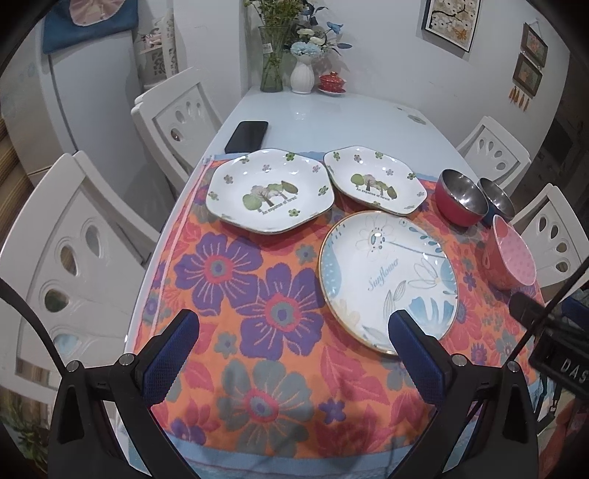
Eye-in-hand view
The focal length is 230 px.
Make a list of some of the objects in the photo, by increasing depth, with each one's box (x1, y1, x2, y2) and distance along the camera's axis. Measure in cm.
1. orange floral tablecloth: [134, 161, 523, 459]; 20.7 cm
2. round blue floral plate: [319, 211, 458, 354]; 28.4 cm
3. white plate with trees: [206, 149, 334, 234]; 35.5 cm
4. red metal bowl: [435, 169, 489, 227]; 36.1 cm
5. white plate with trees: [324, 146, 427, 216]; 39.9 cm
6. white chair: [131, 67, 221, 192]; 44.8 cm
7. black smartphone: [225, 121, 268, 154]; 47.5 cm
8. white vase: [290, 55, 315, 94]; 67.9 cm

